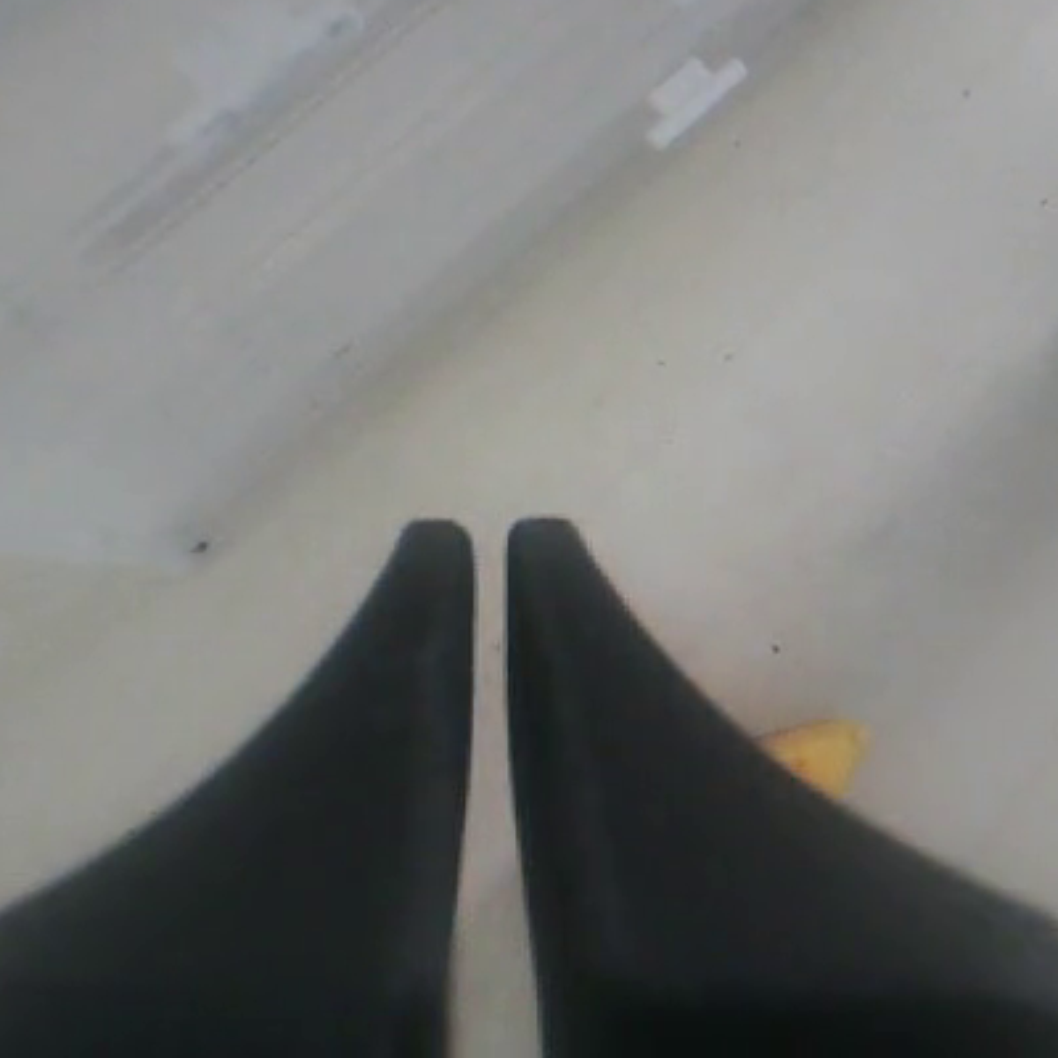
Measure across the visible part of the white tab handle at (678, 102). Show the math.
Actual span ≈ 3.1 cm
Endpoints: (646, 131), (730, 58)
Apparent span = √((730 − 646)² + (131 − 58)²) = 111 px
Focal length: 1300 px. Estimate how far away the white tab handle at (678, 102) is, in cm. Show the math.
Depth = focal length × actual span ÷ apparent span = 1300 × 3.1 ÷ 111 = 36.3 cm
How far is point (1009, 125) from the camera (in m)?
0.347
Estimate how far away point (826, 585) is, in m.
0.325
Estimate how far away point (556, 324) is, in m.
0.350
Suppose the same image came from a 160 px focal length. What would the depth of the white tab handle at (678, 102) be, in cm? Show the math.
Depth = focal length × actual span ÷ apparent span = 160 × 3.1 ÷ 111 = 4.5 cm
